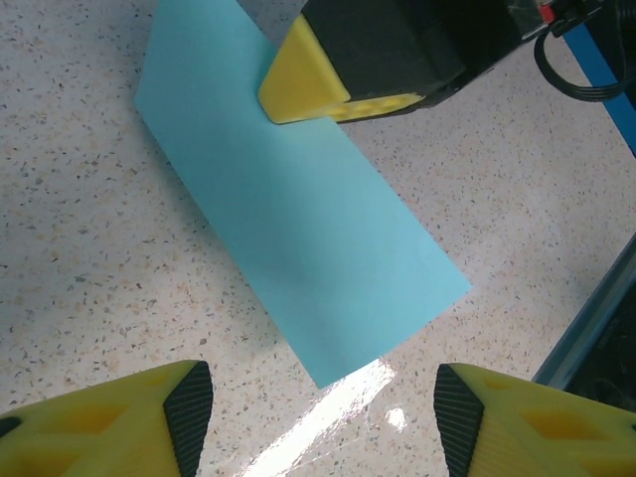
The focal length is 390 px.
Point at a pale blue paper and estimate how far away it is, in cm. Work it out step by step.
Position in the image: (341, 263)
Opposite edges: (151, 37), (400, 342)
Apparent size = sqrt((400 - 151)^2 + (342 - 37)^2) = 394 px
Physical size ≈ 18.7 cm
Distance from the camera = focal length * physical size / apparent size = 390 * 18.7 / 394 = 18.5 cm
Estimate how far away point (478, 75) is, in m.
0.147
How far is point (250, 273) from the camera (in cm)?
19.6
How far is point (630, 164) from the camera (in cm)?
47.6
